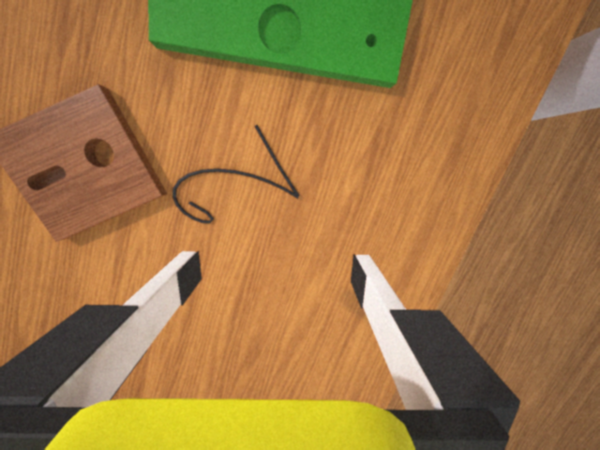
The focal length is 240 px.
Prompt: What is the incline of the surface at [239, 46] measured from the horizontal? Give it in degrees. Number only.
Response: 0

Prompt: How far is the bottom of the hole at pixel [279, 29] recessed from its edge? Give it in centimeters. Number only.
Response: 0.5

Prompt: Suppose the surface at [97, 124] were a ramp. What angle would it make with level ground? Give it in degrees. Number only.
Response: 0

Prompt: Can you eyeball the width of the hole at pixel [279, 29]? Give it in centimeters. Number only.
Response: 3.4

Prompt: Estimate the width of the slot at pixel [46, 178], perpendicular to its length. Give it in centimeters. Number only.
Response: 1.2

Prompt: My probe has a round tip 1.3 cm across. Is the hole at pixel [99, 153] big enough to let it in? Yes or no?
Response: yes

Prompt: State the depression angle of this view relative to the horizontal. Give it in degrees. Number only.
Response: 76

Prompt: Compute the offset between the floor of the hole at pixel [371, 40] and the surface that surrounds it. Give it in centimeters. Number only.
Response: 0.6

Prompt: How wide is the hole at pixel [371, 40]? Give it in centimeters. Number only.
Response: 0.9

